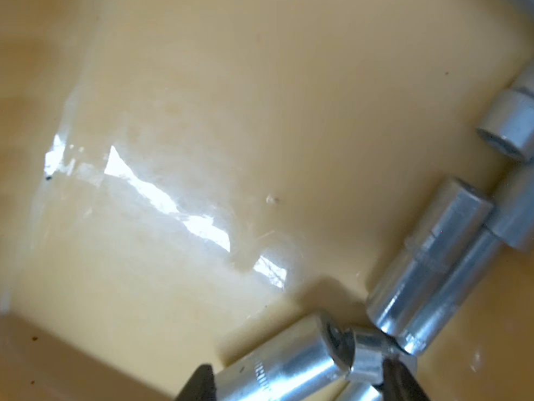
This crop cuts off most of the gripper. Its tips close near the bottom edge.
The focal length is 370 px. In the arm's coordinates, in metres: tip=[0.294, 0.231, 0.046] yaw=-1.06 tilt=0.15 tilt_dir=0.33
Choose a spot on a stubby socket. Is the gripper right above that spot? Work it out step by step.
Stubby socket: at (279, 388)
Going straight down, the gripper lands at: (306, 325)
Offset right in the image ≈ -0.009 m
Offset up in the image ≈ -0.018 m
Image right, in the arm's axes = (cos(yaw), sin(yaw)) = (cos(-1.06), sin(-1.06)) = (0.489, -0.872)
Image up, in the arm's axes = (-sin(yaw), cos(yaw)) = (0.872, 0.489)
Move = offset right × image right + offset up × image up = -0.009 × (0.489, -0.872) + (-0.018) × (0.872, 0.489) = (-0.020, -0.001) m
Target = tip + move = (0.294, 0.231) + (-0.020, -0.001) = (0.274, 0.230) m
Distance to move = √((-0.020)² + (-0.001)²) = 0.02002 m
Lined up (within 0.02 m)? 0.02002 ≥ 0.02, so no
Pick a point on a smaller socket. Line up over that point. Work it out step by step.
Smaller socket: at (366, 358)
Going straight down, the gripper lands at: (306, 325)
Offset right in the image ≈ 0.020 m
Offset up in the image ≈ -0.010 m
Image right, in the arm's axes = (cos(yaw), sin(yaw)) = (cos(-1.06), sin(-1.06)) = (0.489, -0.872)
Image up, in the arm's axes = (-sin(yaw), cos(yaw)) = (0.872, 0.489)
Move = offset right × image right + offset up × image up = 0.020 × (0.489, -0.872) + (-0.010) × (0.872, 0.489) = (0.001, -0.022) m
Target = tip + move = (0.294, 0.231) + (0.001, -0.022) = (0.295, 0.209) m
Distance to move = √(0.001² + (-0.022)²) = 0.022 m
Lined up before the move (within 0.02 m)? 0.022 ≥ 0.02, so no
